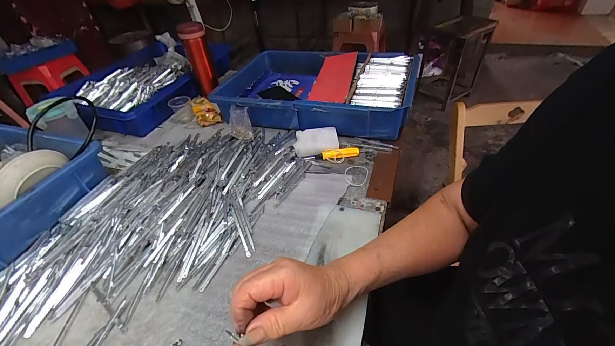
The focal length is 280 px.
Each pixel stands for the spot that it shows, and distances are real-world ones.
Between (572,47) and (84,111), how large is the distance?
7.981 feet

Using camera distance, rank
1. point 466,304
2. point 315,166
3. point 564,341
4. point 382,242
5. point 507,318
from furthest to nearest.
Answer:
point 315,166, point 382,242, point 466,304, point 507,318, point 564,341

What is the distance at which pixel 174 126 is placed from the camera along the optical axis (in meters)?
0.655

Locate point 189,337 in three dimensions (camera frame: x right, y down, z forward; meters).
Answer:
(-0.134, 0.186, 0.312)

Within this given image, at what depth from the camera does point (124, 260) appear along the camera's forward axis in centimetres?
38.0

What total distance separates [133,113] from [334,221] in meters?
0.479

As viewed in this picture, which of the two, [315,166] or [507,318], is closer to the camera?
[507,318]

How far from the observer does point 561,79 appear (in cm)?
163.2

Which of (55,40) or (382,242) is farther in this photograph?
(55,40)

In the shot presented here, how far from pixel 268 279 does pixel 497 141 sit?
4.890ft

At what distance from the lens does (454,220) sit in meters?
0.308

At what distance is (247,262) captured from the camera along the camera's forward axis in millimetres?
372

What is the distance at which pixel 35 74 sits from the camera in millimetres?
1421

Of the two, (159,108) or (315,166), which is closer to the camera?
(315,166)

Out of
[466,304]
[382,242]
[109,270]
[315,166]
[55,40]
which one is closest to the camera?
[466,304]

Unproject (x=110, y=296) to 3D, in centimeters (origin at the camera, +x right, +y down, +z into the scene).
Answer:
(-25.0, 15.7, 35.1)

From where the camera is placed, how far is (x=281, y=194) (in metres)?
0.456

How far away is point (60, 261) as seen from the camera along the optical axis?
0.380 m

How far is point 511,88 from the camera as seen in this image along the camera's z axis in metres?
1.672

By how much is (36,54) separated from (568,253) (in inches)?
79.98

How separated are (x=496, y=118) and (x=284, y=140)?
59.5 centimetres

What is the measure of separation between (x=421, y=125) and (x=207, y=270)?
1.454 metres

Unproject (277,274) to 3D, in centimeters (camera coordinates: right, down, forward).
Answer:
(-2.5, 8.6, 23.3)
